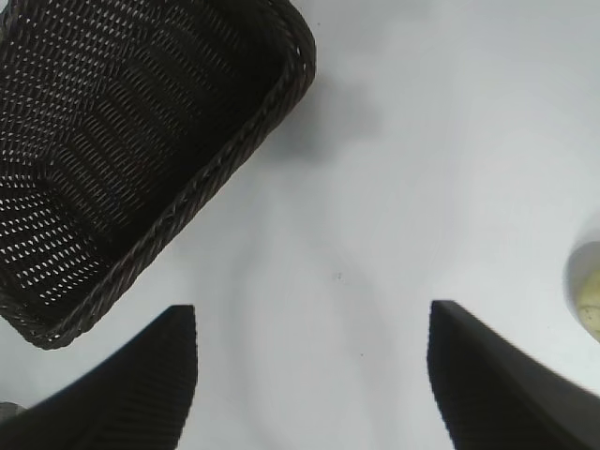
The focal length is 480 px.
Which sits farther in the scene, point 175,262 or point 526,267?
point 175,262

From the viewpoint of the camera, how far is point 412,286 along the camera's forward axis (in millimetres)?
346

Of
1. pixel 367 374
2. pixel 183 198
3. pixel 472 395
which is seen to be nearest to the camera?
pixel 472 395

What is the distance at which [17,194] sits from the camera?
36.3cm

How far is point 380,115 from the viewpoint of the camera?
35.3 centimetres

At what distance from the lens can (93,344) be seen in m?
0.422

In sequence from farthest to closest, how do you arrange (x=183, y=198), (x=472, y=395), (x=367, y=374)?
(x=367, y=374), (x=183, y=198), (x=472, y=395)

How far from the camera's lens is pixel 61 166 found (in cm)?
38.0

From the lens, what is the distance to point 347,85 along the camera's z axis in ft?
1.179

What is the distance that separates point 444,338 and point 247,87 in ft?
0.965

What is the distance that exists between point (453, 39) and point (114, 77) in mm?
248

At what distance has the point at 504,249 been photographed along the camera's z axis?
33.0 cm

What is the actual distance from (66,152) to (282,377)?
242 mm

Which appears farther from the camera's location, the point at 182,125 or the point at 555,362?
the point at 182,125

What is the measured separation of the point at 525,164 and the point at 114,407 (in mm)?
314

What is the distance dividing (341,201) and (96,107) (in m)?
0.204

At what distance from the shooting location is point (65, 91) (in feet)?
1.169

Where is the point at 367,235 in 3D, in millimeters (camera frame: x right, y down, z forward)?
(48, 16, 354)

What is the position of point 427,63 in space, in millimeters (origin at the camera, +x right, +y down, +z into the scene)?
(88, -108, 345)

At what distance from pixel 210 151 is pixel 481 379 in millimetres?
315

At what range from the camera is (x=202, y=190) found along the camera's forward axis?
28.4 centimetres

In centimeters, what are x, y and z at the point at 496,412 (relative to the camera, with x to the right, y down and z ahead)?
(3.3, 3.3, 8.2)
